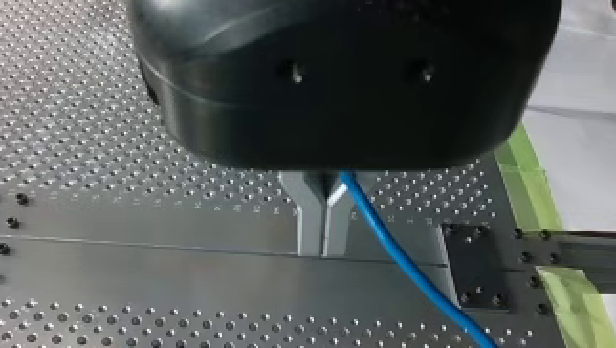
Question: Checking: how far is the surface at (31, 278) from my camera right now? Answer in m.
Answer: The surface at (31, 278) sits 0.496 m from the camera.

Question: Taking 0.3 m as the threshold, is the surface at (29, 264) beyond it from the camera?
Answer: Yes.

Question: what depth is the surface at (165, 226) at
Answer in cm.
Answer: The depth of the surface at (165, 226) is 55.5 cm.

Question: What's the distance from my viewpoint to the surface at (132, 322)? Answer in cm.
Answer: The z-distance from the camera to the surface at (132, 322) is 48.3 cm.

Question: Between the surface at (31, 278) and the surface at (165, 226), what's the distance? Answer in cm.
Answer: A string stretched from the surface at (31, 278) to the surface at (165, 226) would measure 12.7 cm.

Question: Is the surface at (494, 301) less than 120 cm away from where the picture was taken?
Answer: Yes.

